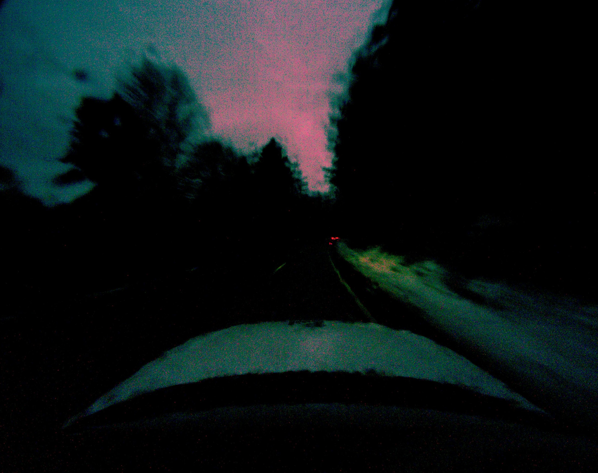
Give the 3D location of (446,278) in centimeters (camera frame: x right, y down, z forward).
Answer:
(391, 116, 609)

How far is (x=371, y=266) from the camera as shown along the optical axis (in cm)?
1093

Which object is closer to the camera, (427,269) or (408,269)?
(427,269)

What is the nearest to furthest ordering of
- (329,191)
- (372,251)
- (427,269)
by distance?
(427,269), (372,251), (329,191)

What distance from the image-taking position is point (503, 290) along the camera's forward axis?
4301 millimetres

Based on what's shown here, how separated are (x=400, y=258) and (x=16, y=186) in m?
30.1

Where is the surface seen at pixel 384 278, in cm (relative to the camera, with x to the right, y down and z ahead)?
(279, 145, 765)

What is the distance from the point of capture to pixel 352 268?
1023 cm

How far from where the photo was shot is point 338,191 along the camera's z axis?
28.1m

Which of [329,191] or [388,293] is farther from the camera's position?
[329,191]

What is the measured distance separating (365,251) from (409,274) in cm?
837

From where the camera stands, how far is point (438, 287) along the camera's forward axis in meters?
5.95

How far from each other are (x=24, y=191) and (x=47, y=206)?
6.90 ft

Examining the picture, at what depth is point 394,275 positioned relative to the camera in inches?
335

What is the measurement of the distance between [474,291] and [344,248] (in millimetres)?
21909

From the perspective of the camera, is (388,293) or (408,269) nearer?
(388,293)

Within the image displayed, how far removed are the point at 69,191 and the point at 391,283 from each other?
1642 inches

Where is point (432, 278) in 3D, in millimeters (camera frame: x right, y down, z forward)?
(3905, 1296, 6764)

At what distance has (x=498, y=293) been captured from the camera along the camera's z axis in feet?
14.3

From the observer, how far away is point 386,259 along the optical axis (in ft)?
37.0

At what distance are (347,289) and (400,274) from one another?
286 cm

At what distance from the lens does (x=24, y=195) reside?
1950 cm

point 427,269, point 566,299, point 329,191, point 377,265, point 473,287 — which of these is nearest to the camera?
point 566,299
